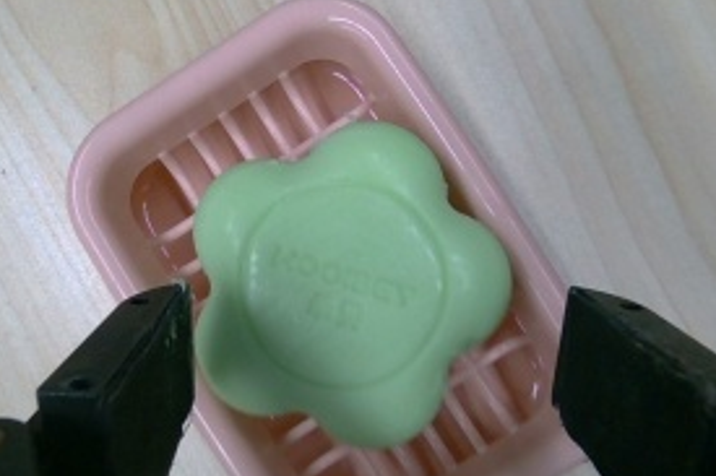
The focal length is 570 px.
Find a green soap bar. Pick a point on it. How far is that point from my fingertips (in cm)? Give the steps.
Where the fingertips would meet: pixel (363, 321), depth ≈ 11.2 cm
Green soap bar: pixel (360, 277), depth ≈ 10.9 cm
Ahead = object depth − fingertip depth = 10.9 − 11.2 = -0.3 cm
Right of the fingertips ≈ -0.1 cm
Down from the fingertips ≈ -0.9 cm
Distance = √(ahead² + right² + down²) = √((-0.3)² + (-0.1)² + (-0.9)²) = 1.0 cm
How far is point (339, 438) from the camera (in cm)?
11.3
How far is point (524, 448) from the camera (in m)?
0.124
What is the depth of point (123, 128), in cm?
12.4
